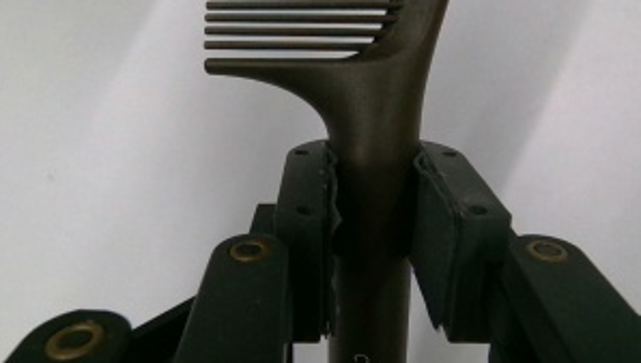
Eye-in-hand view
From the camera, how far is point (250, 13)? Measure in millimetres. The depth is 87 mm.
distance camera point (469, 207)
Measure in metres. Roughly 0.076 m.
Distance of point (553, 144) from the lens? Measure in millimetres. It's 157 mm away.
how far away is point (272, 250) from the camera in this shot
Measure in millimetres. Estimated at 73 mm.
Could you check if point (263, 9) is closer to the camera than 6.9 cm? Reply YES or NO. NO.
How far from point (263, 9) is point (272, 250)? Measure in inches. It comes to 1.8 in.
